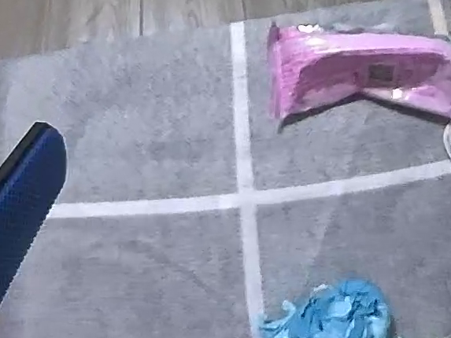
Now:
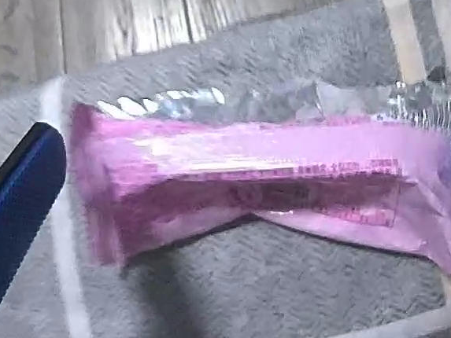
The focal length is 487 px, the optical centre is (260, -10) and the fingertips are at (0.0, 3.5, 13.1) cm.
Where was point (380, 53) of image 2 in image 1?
[424, 20]
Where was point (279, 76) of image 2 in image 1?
[372, 25]
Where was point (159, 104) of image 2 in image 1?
[315, 28]
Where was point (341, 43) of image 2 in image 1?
[403, 15]
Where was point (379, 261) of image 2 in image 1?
[426, 124]
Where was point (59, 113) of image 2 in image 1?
[242, 39]
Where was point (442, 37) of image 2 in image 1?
out of view
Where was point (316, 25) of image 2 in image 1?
[389, 5]
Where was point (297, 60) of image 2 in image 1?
[380, 20]
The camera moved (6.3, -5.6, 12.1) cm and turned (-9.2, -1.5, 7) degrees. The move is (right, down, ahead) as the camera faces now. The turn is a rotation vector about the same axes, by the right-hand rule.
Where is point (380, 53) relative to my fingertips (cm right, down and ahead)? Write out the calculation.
In image 1: (424, 20)
Lens distortion: small
With the camera's turn undone = (424, 20) rotated by (9.2, 1.5, -7) degrees = (437, -80)
Parallax in y = -80 - 53 = -133 px
Pixels from centre = -80 - (-10) = -70 px
Depth = (focal length * move down - pixels from centre * move ahead) / parallax = (487 * (-5.6) - (-70) * 12.1) / (-133) = (-2727.2 - (-847)) / (-133) = -1880.2 / (-133) = 14.1 cm
Right of the camera = (x - centre x) * depth / focal length = (380 - 260) * 14.1 / 487 = 3.5 cm
Down from the camera = (y - centre y) * depth / focal length = (53 - (-10)) * 14.1 / 487 = 1.8 cm
From the fingertips = (right, down, depth) - fingertips = (3.5, 1.8, 14.1) - (0.0, 3.5, 13.1) = (3.5, -1.7, 1.0) cm
Between the fingers? maybe
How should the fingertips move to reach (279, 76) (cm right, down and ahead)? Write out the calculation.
In image 1: (372, 25)
Lens distortion: small
With the camera's turn undone = (372, 25) rotated by (9.2, 1.5, -7) degrees = (385, -68)
Parallax in y = -68 - 76 = -144 px
Pixels from centre = -68 - (-10) = -58 px
Depth = (focal length * move down - pixels from centre * move ahead) / parallax = (487 * (-5.6) - (-58) * 12.1) / (-144) = (-2727.2 - (-701.8)) / (-144) = -2025.4 / (-144) = 14.1 cm
Right of the camera = (x - centre x) * depth / focal length = (279 - 260) * 14.1 / 487 = 0.6 cm
Down from the camera = (y - centre y) * depth / focal length = (76 - (-10)) * 14.1 / 487 = 2.5 cm
From the fingertips = (right, down, depth) - fingertips = (0.6, 2.5, 14.1) - (0.0, 3.5, 13.1) = (0.6, -1.0, 1.0) cm
Between the fingers? maybe
